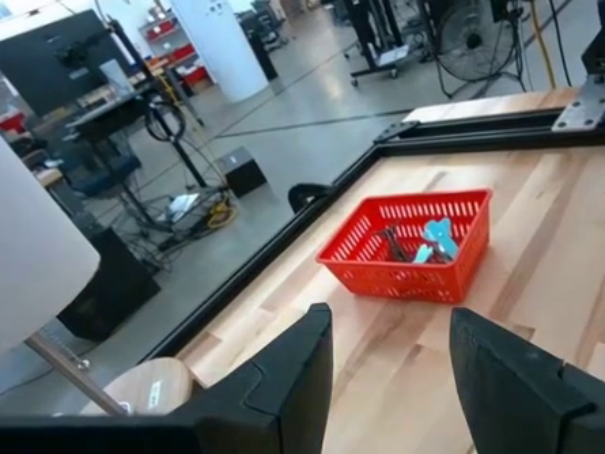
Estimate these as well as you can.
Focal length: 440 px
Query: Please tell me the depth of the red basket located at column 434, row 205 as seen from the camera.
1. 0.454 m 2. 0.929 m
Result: 1
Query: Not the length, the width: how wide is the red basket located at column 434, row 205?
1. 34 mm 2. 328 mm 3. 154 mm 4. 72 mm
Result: 3
